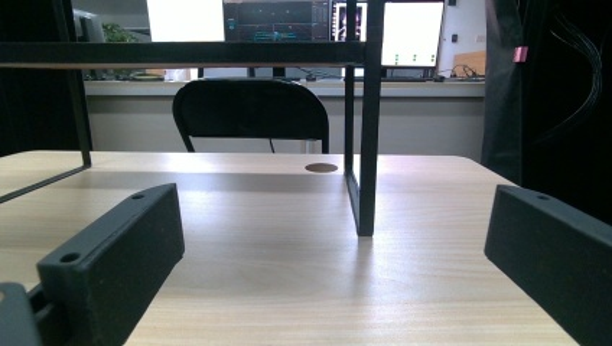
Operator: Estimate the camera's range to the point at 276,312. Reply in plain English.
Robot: The estimated depth of the point at 276,312 from the camera is 204mm.
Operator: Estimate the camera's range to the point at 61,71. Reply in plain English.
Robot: The estimated depth of the point at 61,71 from the camera is 1282mm.
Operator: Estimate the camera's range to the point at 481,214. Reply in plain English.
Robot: The estimated depth of the point at 481,214 from the camera is 347mm.
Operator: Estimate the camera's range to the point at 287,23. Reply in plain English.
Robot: The estimated depth of the point at 287,23 from the camera is 1738mm.
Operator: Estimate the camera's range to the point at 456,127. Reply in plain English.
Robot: The estimated depth of the point at 456,127 from the camera is 1500mm.
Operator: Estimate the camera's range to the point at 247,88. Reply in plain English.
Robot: The estimated depth of the point at 247,88 from the camera is 793mm.
